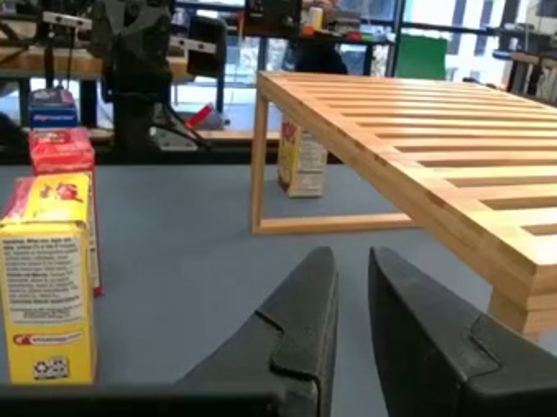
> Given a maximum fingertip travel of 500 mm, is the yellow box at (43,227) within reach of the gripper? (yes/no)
yes
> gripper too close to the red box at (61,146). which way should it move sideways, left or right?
right
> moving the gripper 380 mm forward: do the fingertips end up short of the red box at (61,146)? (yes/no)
no
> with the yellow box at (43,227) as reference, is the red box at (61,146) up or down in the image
up
